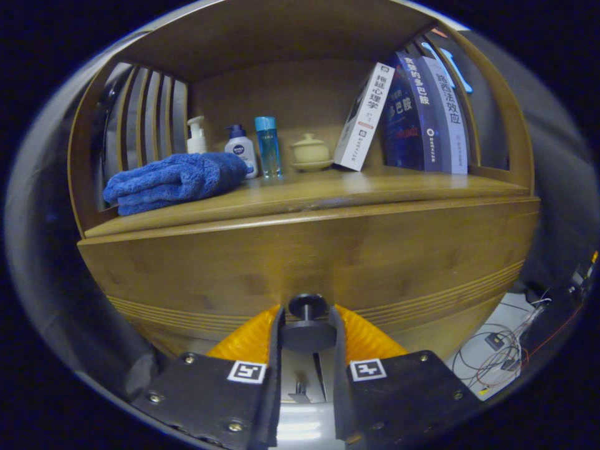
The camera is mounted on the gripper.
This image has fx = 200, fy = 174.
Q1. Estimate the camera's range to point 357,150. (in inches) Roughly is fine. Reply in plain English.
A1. Point 357,150 sits 11 in from the camera.

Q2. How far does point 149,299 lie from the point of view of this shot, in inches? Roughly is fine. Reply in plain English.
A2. The estimated depth of point 149,299 from the camera is 6 in.

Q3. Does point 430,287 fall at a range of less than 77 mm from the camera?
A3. No.

